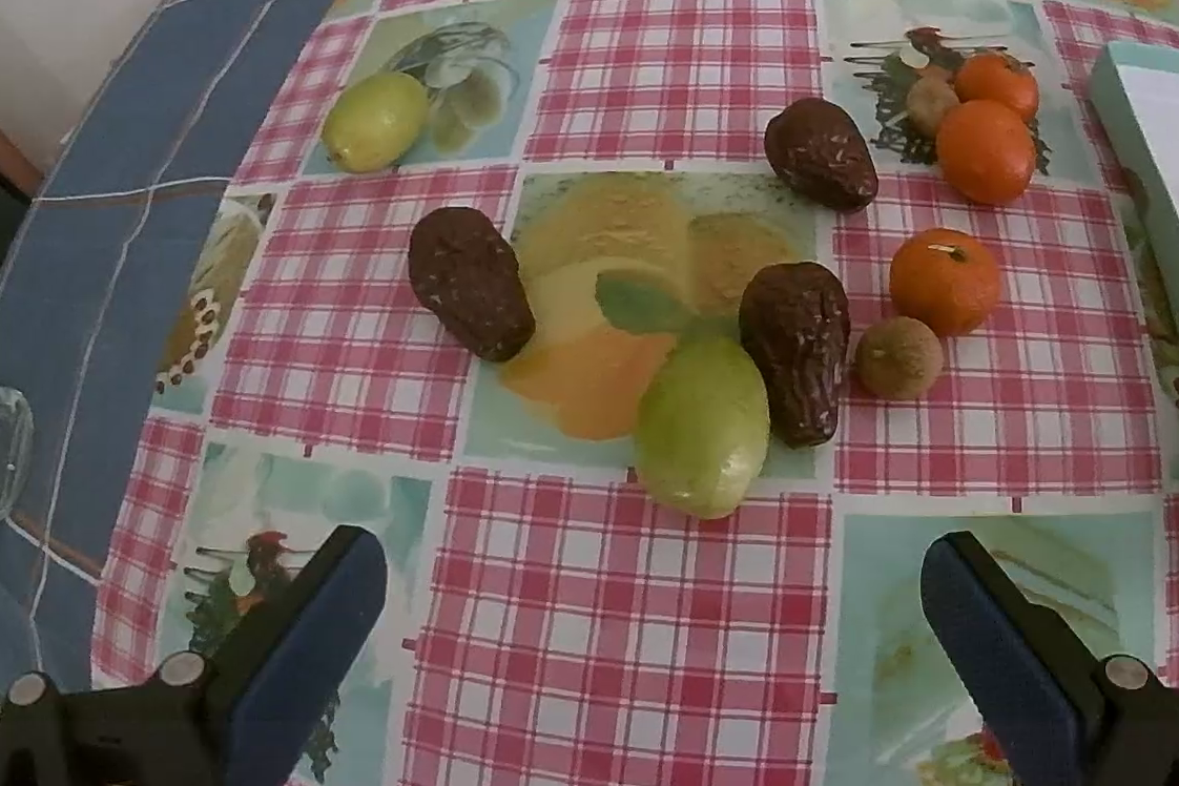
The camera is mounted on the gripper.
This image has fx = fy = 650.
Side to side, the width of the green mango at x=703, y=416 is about 38 millimetres.
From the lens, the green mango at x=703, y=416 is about 169 millimetres away.
